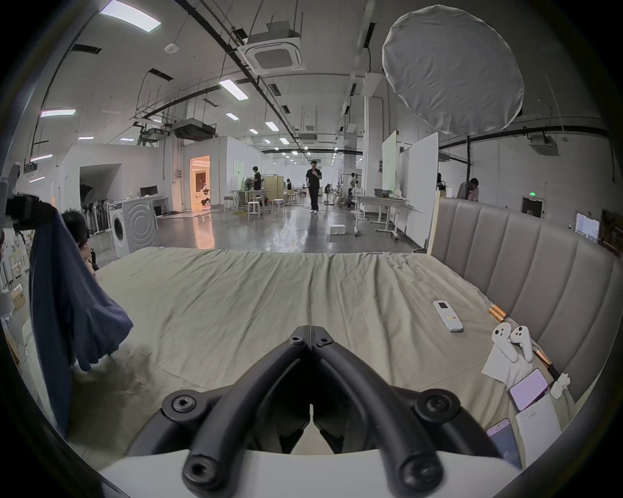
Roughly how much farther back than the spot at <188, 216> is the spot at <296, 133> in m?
1.74

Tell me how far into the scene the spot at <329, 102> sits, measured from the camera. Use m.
5.69

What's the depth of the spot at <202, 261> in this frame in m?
0.81

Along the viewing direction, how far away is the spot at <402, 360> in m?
0.33

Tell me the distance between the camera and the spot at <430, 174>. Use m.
2.17

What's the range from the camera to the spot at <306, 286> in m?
0.64

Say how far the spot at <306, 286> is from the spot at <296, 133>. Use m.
8.19

